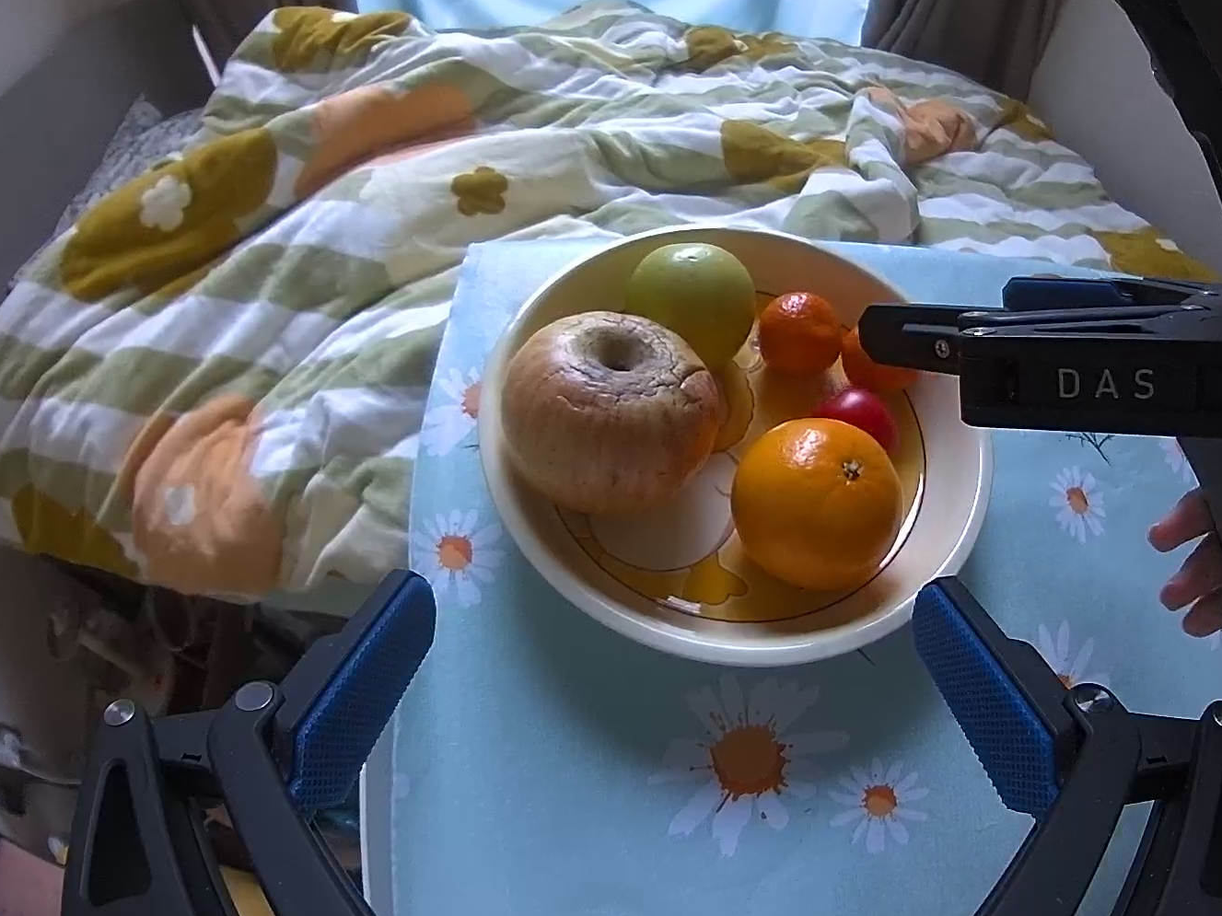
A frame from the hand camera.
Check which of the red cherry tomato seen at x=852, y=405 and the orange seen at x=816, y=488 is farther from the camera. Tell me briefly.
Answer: The red cherry tomato is further away.
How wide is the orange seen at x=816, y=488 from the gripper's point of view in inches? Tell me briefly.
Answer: 2.2 inches
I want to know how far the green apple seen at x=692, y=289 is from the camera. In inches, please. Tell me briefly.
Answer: The green apple seen at x=692, y=289 sits about 8.6 inches away.
